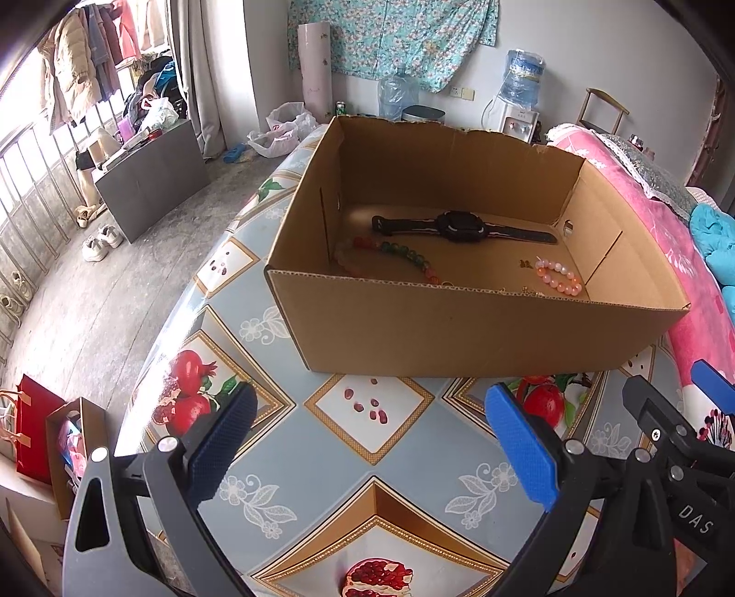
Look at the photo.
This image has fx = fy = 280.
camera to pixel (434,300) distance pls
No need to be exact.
approximately 12 cm
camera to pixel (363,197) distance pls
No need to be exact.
approximately 31 cm
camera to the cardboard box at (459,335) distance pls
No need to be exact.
approximately 14 cm
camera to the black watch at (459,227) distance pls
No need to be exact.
approximately 28 cm
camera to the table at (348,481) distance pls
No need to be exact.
approximately 16 cm
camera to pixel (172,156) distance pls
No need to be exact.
approximately 94 cm
